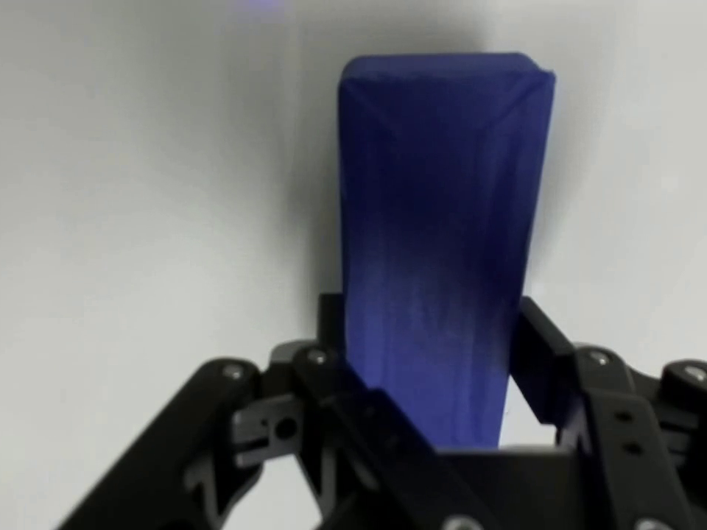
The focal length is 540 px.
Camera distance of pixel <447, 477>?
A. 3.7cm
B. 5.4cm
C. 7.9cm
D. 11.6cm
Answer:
C
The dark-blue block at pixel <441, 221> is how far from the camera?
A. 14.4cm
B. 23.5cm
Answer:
A
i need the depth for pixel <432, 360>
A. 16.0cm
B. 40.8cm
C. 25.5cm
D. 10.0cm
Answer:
A
